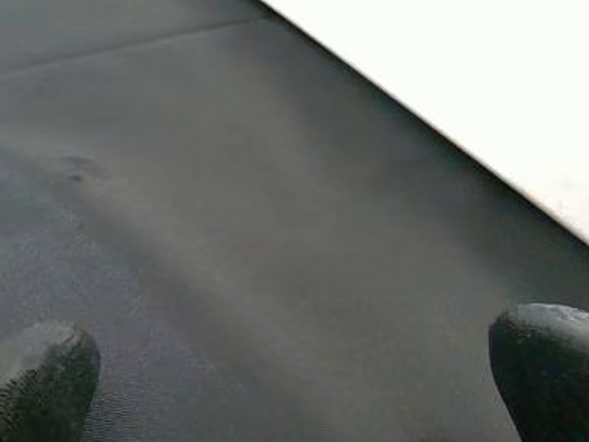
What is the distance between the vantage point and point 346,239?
15.2cm

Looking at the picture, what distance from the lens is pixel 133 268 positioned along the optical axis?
0.438ft

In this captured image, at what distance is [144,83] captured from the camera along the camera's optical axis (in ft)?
0.64

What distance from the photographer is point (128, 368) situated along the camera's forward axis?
114 millimetres

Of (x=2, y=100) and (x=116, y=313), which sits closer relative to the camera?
(x=116, y=313)

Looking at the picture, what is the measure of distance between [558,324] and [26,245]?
104mm

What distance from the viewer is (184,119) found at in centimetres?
18.3

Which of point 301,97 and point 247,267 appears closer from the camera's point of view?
point 247,267

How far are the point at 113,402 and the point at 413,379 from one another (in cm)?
5.6

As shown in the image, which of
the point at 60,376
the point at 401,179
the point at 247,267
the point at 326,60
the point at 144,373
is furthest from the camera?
the point at 326,60

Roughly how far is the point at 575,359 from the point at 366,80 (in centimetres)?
14.1

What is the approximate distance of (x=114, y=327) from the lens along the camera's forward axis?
0.390ft

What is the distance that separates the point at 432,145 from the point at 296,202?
46 millimetres

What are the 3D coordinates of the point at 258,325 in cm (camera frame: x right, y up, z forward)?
(-0.7, -2.1, 12.6)

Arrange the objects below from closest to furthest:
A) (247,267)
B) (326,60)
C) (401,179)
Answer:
(247,267) → (401,179) → (326,60)

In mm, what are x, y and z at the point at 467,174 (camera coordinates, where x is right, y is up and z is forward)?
(46, 12, 173)

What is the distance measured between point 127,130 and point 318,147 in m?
0.05

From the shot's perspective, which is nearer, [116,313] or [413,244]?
[116,313]

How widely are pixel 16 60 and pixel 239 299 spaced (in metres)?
0.12

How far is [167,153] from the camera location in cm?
16.8

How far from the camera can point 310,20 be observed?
223 millimetres

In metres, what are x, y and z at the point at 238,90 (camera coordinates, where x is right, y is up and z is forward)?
(-0.018, 0.041, 0.199)

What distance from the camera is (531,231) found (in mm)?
158
